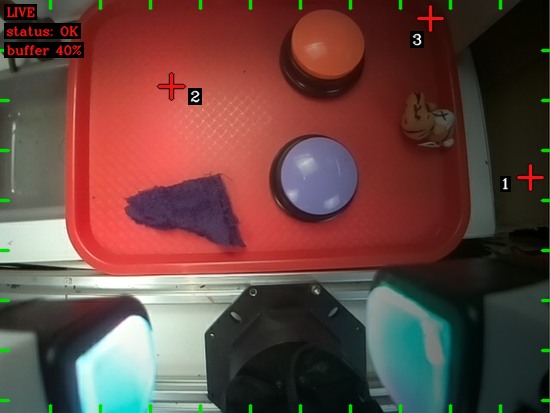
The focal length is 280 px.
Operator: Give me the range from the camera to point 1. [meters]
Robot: About 0.270 metres
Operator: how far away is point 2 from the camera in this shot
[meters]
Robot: About 0.291 metres
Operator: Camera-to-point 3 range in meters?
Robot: About 0.295 metres
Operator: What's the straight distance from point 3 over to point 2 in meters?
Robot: About 0.297 metres
